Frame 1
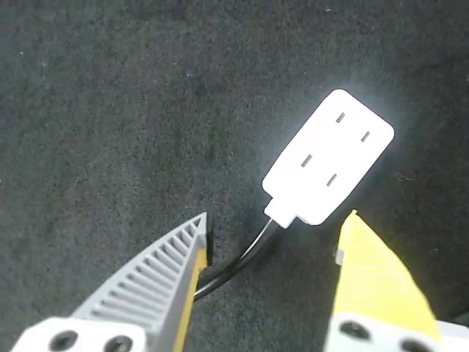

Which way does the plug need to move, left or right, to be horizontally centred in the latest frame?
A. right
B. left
B. left
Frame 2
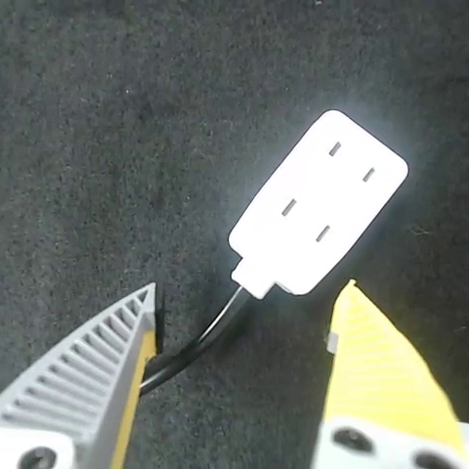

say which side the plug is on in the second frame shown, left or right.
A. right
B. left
A. right
